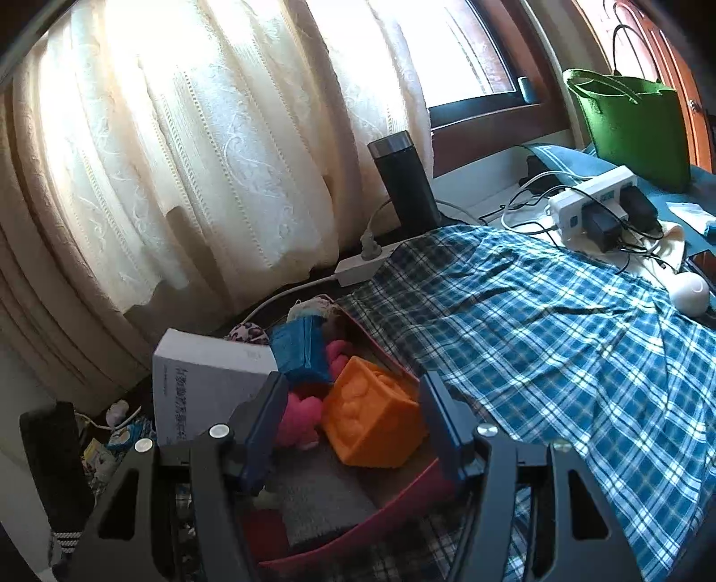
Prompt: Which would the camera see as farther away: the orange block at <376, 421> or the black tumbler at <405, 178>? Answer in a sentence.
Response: The black tumbler is farther.

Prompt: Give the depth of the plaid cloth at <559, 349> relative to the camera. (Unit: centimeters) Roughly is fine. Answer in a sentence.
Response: The depth is 18 cm.

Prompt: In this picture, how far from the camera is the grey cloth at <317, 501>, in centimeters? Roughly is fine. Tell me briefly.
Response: Roughly 13 cm.

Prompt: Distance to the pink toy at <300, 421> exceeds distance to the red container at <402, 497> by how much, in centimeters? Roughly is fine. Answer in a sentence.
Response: It's 5 cm deeper.

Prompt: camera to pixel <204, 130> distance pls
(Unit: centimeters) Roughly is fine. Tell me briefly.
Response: Somewhere near 31 cm.

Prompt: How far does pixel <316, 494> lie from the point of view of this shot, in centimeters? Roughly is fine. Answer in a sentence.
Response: Pixel <316, 494> sits about 13 cm away.

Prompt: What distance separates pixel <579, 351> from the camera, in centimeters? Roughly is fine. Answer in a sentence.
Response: That's 17 cm.

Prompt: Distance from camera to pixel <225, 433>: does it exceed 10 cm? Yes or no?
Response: no

